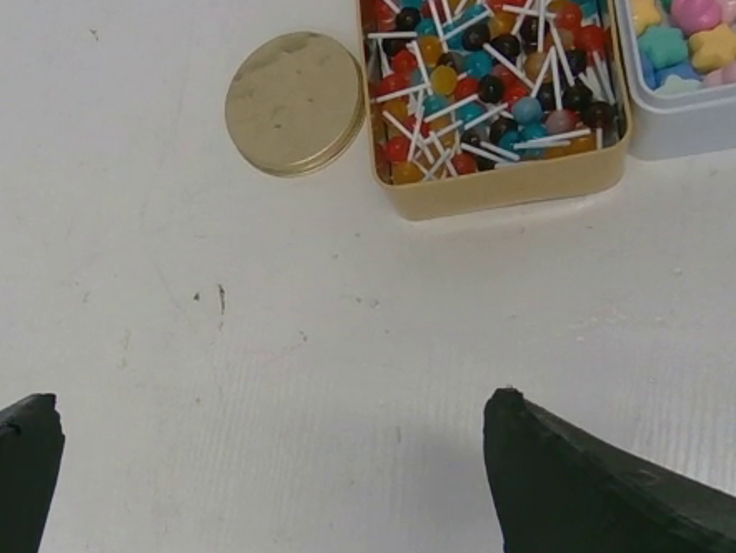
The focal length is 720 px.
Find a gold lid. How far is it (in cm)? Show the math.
Location: (297, 85)
Edge pixels: (244, 156), (347, 52)
Size in the image = sqrt((347 - 244)^2 + (156 - 52)^2) = 146 px
Physical size ≈ 8.1 cm
Depth = focal length * physical size / size in the image = 720 * 8.1 / 146 = 39.9 cm
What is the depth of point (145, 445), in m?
0.41
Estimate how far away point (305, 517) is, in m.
0.37
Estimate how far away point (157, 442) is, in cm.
41.2
